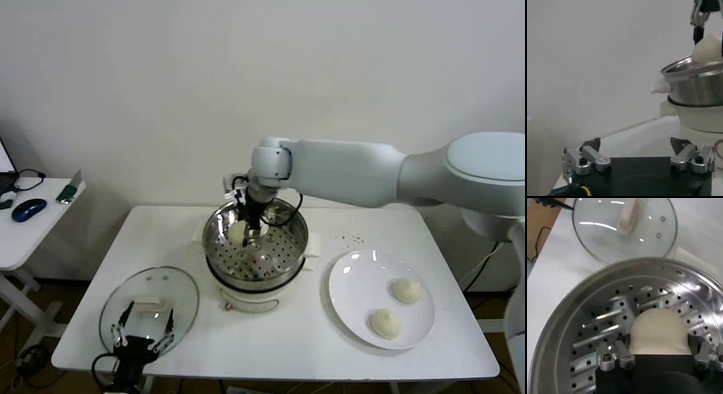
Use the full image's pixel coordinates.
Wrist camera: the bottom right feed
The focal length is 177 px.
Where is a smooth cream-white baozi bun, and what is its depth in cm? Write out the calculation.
Pixel: (657, 332)
Edge pixels: (630, 331), (687, 331)
Size in pixels = 687 - 630 = 57 px
Real size ~ 7.7 cm
Distance = focal length * real size / size in pixels = 177 * 7.7 / 57 = 23.9 cm
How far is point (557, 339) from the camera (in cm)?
24.3
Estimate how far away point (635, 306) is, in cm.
29.9
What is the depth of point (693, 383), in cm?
13.0
